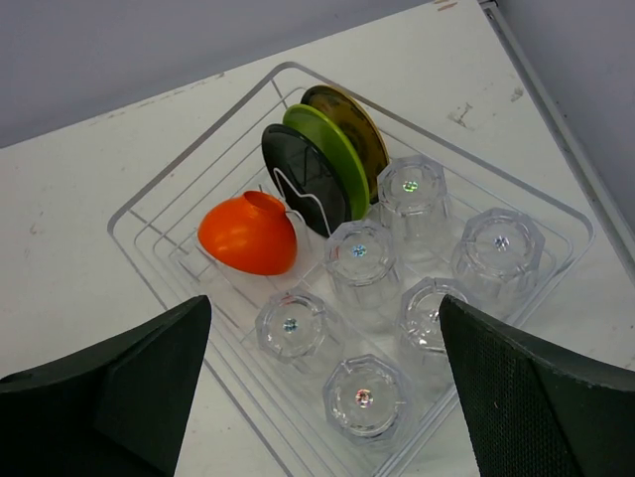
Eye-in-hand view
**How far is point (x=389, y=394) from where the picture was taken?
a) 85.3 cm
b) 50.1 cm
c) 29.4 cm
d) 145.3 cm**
c) 29.4 cm

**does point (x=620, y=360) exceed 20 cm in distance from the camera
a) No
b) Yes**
b) Yes

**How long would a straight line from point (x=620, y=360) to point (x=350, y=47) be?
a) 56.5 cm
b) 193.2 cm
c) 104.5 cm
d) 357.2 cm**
a) 56.5 cm

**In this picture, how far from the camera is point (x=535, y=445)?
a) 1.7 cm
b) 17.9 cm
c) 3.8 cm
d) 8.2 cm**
d) 8.2 cm

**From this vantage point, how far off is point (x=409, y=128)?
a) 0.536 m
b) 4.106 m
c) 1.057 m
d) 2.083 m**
a) 0.536 m

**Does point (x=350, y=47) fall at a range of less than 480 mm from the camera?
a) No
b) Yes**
a) No

